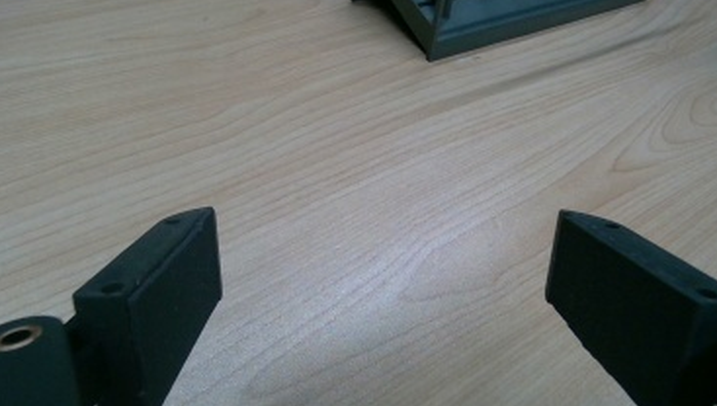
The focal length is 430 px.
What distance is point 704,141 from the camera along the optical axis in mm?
226

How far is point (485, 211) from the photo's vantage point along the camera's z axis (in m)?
0.18

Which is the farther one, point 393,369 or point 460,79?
point 460,79

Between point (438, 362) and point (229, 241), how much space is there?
0.09 m

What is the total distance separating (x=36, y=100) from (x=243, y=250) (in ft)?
0.47

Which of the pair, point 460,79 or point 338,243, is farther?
point 460,79

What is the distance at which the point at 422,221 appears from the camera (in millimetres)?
174

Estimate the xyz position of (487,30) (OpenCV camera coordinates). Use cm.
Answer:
(8.1, -10.9, 26.9)

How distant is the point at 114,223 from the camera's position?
16.0cm

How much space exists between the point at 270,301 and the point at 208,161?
0.08 m

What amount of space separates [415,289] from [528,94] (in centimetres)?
14.9

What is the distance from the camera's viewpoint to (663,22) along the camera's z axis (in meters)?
0.33

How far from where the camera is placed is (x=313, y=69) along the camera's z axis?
24.2 centimetres

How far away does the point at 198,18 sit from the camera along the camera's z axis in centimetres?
27.1

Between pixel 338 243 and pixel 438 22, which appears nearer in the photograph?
pixel 338 243

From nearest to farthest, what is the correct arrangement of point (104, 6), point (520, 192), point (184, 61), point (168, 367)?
point (168, 367)
point (520, 192)
point (184, 61)
point (104, 6)

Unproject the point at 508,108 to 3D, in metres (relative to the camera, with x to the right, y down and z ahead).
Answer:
(0.081, -0.051, 0.231)

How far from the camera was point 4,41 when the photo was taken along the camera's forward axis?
236 millimetres

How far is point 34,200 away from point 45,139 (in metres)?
0.04

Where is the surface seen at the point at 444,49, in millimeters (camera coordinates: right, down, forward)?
(51, -92, 257)

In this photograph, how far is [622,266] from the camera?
7.7cm

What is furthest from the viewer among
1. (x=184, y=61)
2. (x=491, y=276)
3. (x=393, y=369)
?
(x=184, y=61)

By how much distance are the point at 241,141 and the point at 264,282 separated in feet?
0.25
